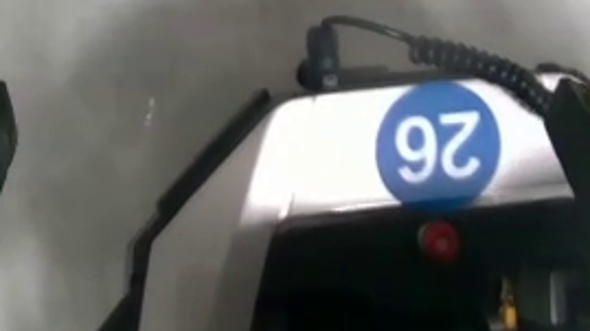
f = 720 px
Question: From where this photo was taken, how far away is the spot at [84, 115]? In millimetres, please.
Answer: Around 722mm.

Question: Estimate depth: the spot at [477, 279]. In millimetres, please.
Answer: Around 573mm.

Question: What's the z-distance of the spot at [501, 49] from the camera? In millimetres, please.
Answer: Around 811mm.

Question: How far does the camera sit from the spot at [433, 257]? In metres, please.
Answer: Around 0.561m.

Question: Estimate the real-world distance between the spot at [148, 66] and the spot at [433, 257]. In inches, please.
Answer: Around 13.8in.

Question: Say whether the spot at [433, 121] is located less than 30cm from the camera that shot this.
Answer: No.

